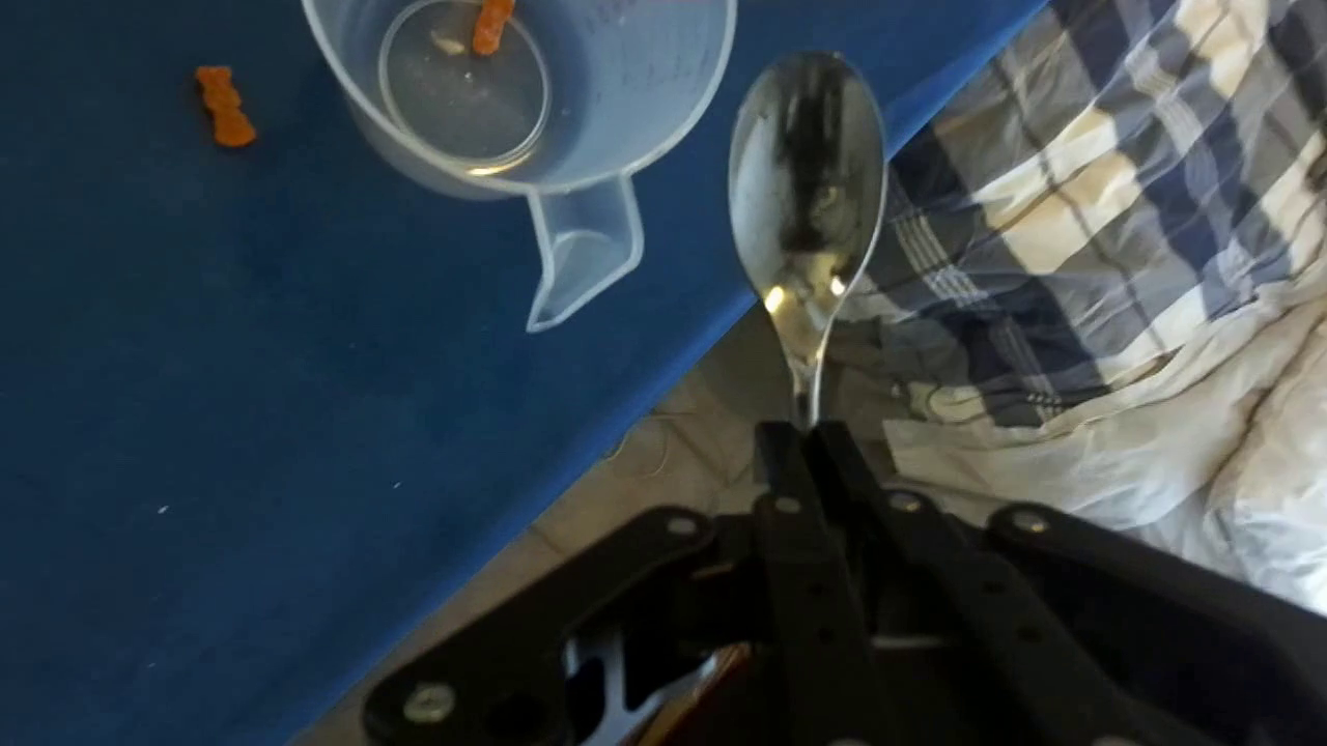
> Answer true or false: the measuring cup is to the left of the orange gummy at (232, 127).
False
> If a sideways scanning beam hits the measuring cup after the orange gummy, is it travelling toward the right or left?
Right
